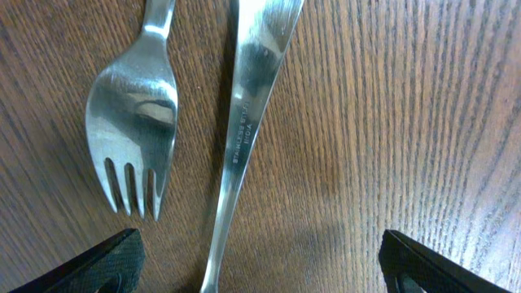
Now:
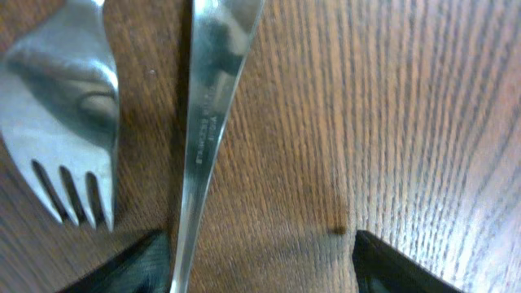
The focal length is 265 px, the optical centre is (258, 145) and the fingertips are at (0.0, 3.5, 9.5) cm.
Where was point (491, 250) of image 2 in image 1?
[493, 247]
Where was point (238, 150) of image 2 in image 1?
[266, 153]
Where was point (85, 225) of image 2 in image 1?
[135, 214]
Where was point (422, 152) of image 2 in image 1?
[425, 156]
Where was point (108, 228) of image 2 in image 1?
[154, 217]
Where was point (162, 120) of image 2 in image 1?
[204, 126]
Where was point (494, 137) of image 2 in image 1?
[491, 143]
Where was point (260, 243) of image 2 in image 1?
[282, 234]
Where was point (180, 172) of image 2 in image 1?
[216, 171]
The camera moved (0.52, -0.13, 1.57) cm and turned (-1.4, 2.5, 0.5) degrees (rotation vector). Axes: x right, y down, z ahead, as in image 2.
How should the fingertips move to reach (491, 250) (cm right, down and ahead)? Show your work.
Same point in image 1: (493, 247)
Lens distortion: small
Corrected for the turn = (493, 247) rotated by (1.4, -2.5, -0.5) degrees = (472, 234)
Shift in x = 472 - 491 = -19 px
Pixels from centre = 472 - 258 = 214 px
Depth = (focal length * move right - pixels from centre * move ahead) / shift = (265 * 0.52 - 214 * 1.57) / (-19) = (137.8 - 335.98) / (-19) = -198.18 / (-19) = 10.4 cm
Right of the camera ≈ 9.3 cm
Down from the camera ≈ 4.2 cm
Offset = (right, down, depth) - fingertips = (9.3, 4.2, 10.4) - (0.0, 3.5, 9.5) = (9.3, 0.7, 0.9) cm
Between the fingers? no
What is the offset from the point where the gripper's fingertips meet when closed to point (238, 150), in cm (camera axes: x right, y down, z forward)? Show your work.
Same point in image 1: (266, 153)
Lens distortion: small
Corrected for the turn = (266, 153) rotated by (1.4, -2.5, -0.5) degrees = (254, 147)
Shift in x = 254 - 238 = 16 px
Pixels from centre = 254 - 258 = -4 px
Depth = (focal length * move right - pixels from centre * move ahead) / shift = (265 * 0.52 - (-4) * 1.57) / 16 = (137.8 - (-6.28)) / 16 = 144.08 / 16 = 9.0 cm
Right of the camera = (x - centre x) * depth / focal length = (238 - 258) * 9.0 / 265 = -0.7 cm
Down from the camera = (y - centre y) * depth / focal length = (150 - 145) * 9.0 / 265 = 0.2 cm
Offset = (right, down, depth) - fingertips = (-0.7, 0.2, 9.0) - (0.0, 3.5, 9.5) = (-0.7, -3.3, -0.5) cm
Between the fingers? no
